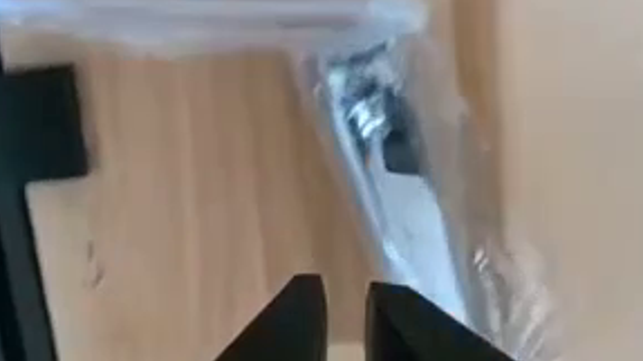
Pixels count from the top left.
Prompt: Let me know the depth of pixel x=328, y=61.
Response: Somewhere near 13.6 cm.

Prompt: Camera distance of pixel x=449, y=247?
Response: Around 15.1 cm.

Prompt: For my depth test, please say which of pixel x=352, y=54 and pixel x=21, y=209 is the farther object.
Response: Pixel x=21, y=209 is more distant.

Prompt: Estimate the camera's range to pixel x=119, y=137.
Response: The depth is 15.5 cm.

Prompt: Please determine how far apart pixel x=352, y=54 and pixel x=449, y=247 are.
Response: Best guess: 4.5 cm.

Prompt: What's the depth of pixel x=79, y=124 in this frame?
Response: 15.4 cm, roughly.

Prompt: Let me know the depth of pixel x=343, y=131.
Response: Its depth is about 14.2 cm.

